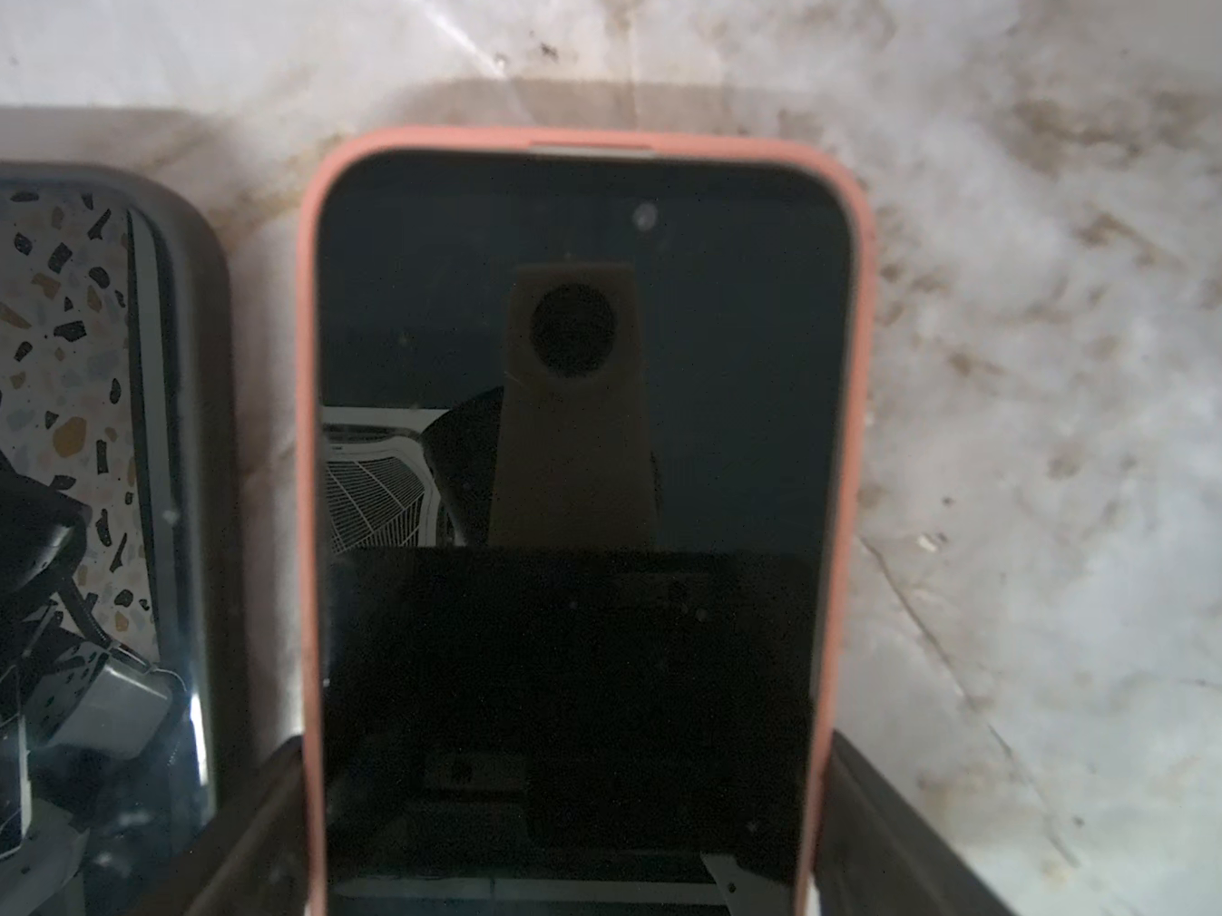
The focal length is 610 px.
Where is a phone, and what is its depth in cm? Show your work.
Location: (610, 540)
Edges: (299, 544), (845, 549)
Size in pixels = √((845 − 299)² + (549 − 544)²) = 546 px
Actual size ≈ 7.4 cm
Distance from the camera = focal length × actual size / size in pixels = 610 × 7.4 / 546 = 8.3 cm
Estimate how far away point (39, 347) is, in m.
0.080
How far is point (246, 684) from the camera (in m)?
0.094
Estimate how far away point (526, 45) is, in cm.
8.5
